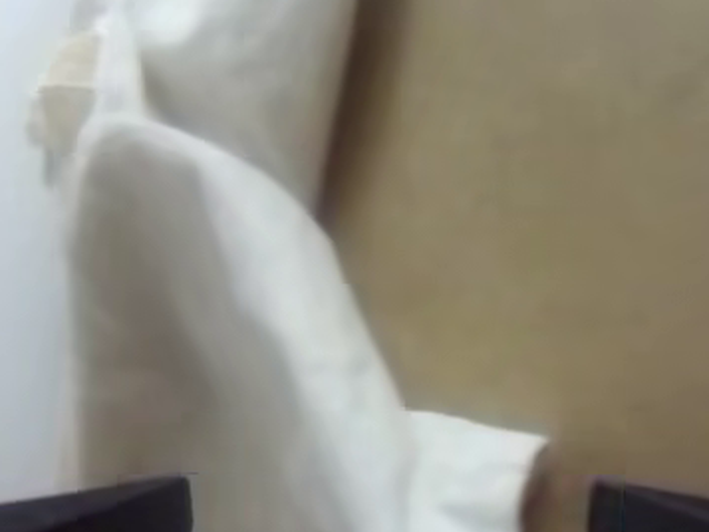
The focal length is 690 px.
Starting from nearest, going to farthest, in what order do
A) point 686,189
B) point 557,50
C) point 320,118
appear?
point 686,189 < point 557,50 < point 320,118

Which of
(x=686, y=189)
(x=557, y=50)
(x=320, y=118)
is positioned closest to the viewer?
(x=686, y=189)

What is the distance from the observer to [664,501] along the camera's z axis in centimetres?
8.2

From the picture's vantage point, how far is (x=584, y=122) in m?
0.138

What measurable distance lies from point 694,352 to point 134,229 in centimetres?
15.6

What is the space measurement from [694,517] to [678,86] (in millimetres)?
84

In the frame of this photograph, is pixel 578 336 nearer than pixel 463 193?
Yes

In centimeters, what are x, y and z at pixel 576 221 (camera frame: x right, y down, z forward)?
(4.6, -1.0, 13.8)

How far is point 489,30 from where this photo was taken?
0.537ft

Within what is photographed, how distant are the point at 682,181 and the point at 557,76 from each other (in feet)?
0.134

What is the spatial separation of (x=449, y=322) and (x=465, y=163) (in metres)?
0.040

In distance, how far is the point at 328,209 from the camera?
0.217 metres

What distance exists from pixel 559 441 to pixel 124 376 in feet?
0.490

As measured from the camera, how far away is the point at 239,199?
0.554 ft

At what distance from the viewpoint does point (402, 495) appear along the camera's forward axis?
138 mm

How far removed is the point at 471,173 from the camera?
0.543ft

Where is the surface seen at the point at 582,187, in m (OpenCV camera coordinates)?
(0.048, -0.017, 0.138)

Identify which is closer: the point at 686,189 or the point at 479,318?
the point at 686,189

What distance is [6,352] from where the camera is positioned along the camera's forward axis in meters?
0.589

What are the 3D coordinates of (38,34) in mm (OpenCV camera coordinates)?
(-361, -270, 695)

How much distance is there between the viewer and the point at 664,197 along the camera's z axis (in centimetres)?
12.1

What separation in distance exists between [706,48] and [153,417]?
20.0 centimetres
